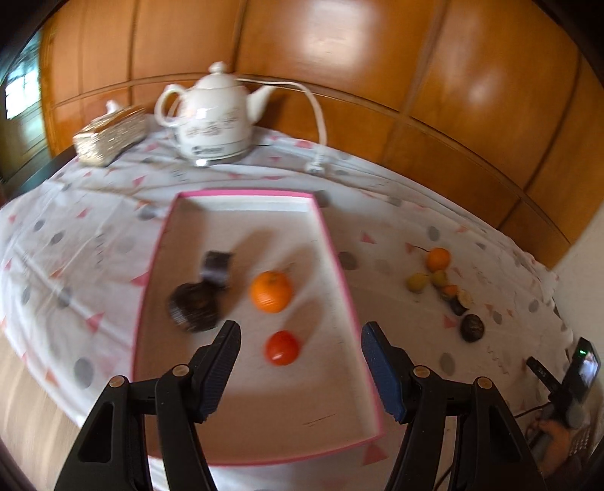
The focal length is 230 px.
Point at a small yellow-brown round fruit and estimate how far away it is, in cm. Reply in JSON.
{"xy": [416, 282], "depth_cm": 27.1}
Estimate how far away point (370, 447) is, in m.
0.15
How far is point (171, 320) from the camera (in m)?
0.18
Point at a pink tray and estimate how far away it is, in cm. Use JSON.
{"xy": [313, 406], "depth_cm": 16.4}
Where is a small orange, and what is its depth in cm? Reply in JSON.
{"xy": [271, 290], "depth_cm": 19.7}
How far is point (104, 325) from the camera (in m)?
0.16
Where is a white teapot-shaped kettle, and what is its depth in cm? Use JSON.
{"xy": [214, 120], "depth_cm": 31.4}
